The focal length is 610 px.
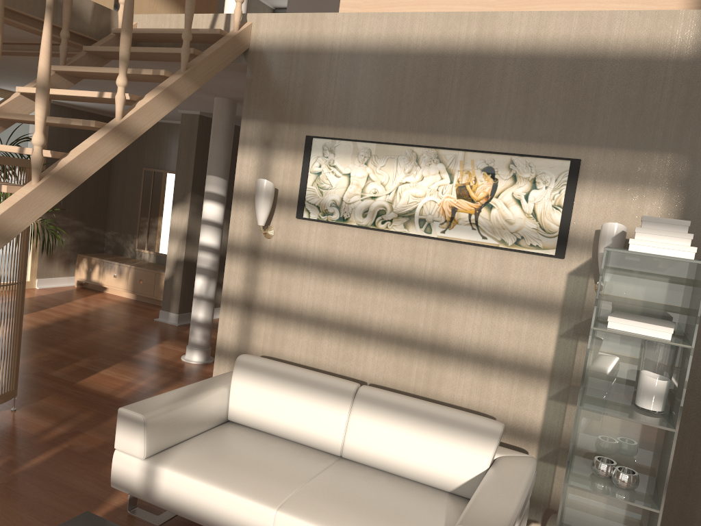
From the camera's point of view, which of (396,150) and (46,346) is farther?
(46,346)

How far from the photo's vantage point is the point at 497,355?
3.16 metres

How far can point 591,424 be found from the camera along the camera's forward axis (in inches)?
107

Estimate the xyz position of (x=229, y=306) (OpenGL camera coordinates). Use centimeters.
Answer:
(-77, -28, -385)

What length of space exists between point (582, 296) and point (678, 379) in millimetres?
628

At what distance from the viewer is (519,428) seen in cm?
312

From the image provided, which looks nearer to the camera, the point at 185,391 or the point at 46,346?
the point at 185,391

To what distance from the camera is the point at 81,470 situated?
332cm

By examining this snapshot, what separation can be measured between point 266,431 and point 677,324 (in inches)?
79.2

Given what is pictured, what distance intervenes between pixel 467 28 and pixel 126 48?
1705mm

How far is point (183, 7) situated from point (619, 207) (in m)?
4.88

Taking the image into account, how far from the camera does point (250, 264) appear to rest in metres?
3.78

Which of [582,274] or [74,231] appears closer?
[582,274]

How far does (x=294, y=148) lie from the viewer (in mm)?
3618

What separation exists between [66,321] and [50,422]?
2.78 meters

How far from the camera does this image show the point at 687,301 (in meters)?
2.54

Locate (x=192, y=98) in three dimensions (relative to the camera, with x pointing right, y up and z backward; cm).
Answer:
(-148, 154, -570)

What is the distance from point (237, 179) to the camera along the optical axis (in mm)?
3795

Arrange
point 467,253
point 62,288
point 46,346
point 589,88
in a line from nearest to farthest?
1. point 589,88
2. point 467,253
3. point 46,346
4. point 62,288

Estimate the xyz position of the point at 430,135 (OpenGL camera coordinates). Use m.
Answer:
(0.43, 0.68, -3.26)

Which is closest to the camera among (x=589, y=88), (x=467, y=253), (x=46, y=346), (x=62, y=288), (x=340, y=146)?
(x=589, y=88)

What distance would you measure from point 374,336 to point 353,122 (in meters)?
1.22

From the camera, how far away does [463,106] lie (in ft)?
10.5
